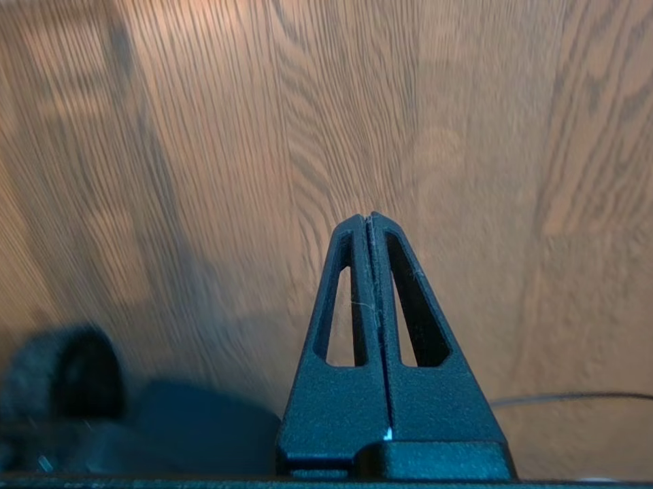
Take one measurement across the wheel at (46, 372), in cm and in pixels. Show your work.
Actual size ≈ 12.6 cm
Opposite edges: (6, 374), (120, 370)
Size in the image = √((120 − 6)² + (374 − 370)²) = 114 px
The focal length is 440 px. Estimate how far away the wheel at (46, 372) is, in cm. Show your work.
Distance = focal length × actual size / size in the image = 440 × 12.6 / 114 = 48.6 cm
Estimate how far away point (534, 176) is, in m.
0.432
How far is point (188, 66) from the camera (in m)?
0.391
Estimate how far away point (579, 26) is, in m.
0.371
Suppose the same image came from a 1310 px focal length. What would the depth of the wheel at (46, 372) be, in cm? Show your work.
Distance = focal length × actual size / size in the image = 1310 × 12.6 / 114 = 144.8 cm
